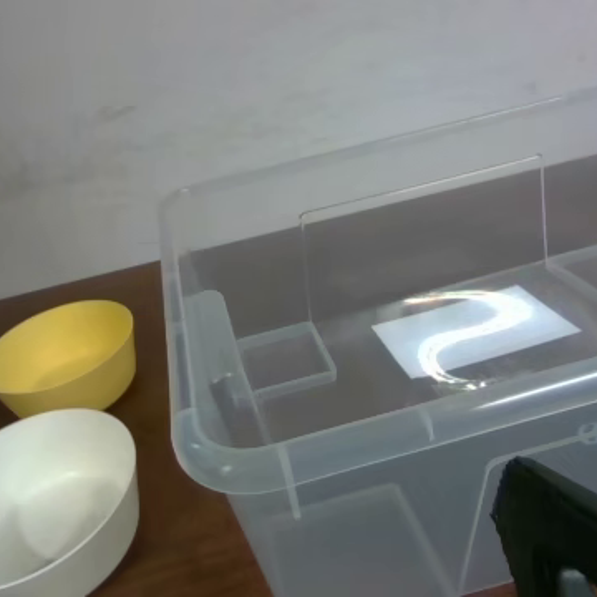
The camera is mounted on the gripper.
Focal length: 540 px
Q: the white bowl at 53,465 less than 61cm from the end effector fingertips
A: Yes
B: No
A: A
Q: In this wrist-cam shot, is the yellow bowl at 62,362 on the left or the right side of the fingers?
A: right
B: left
A: B
Q: With 23cm more along my pointing direction, would I still be short of the yellow bowl at 62,362?
A: No
B: Yes
A: B
